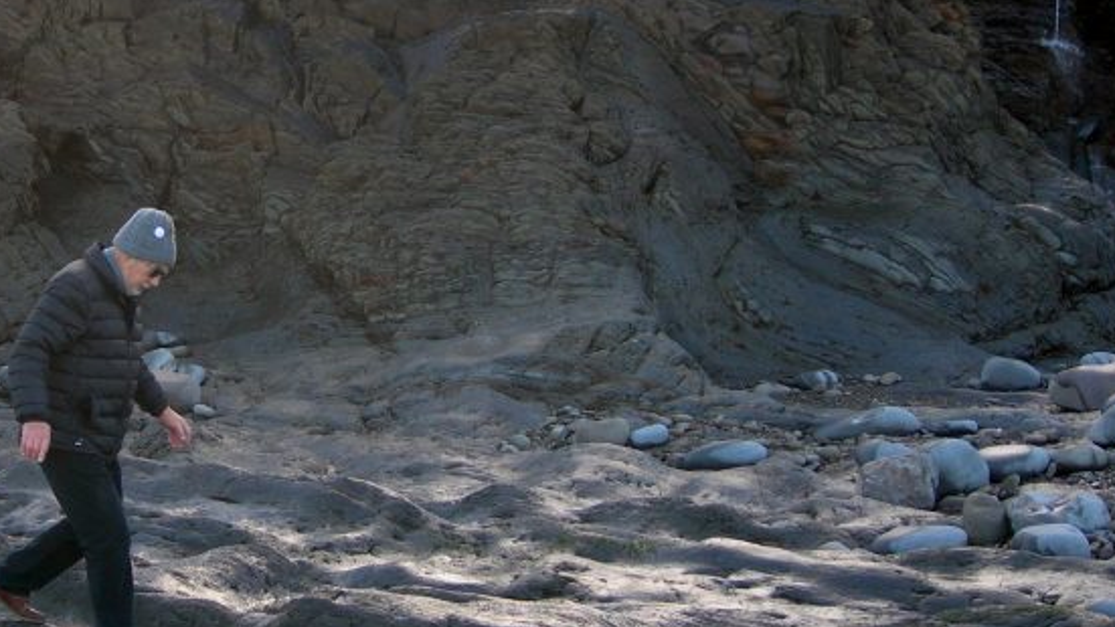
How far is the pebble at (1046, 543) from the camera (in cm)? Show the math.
Edges: (1011, 538), (1090, 542)
Physical span ≈ 33.0 cm
Span in the image = √((1090 - 1011)² + (542 - 538)²) = 79 px
Focal length ≈ 1860 px
Distance from the camera = focal length · physical span / span in the image = 1860 · 33.0 / 79 = 777.0 cm
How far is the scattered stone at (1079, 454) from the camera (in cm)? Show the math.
Edges: (1052, 459), (1108, 453)
Physical span ≈ 28.5 cm
Span in the image = √((1108 - 1052)² + (459 - 453)²) = 56 px
Distance from the camera = focal length · physical span / span in the image = 1860 · 28.5 / 56 = 946.6 cm
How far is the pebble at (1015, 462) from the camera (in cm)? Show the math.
Edges: (985, 462), (1052, 459)
Physical span ≈ 33.1 cm
Span in the image = √((1052 - 985)² + (462 - 459)²) = 67 px
Distance from the camera = focal length · physical span / span in the image = 1860 · 33.1 / 67 = 918.9 cm
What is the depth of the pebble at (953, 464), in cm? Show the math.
Edges: (930, 467), (989, 467)
Physical span ≈ 28.7 cm
Span in the image = 989 - 930 = 59 px
Distance from the camera = focal length · physical span / span in the image = 1860 · 28.7 / 59 = 904.8 cm
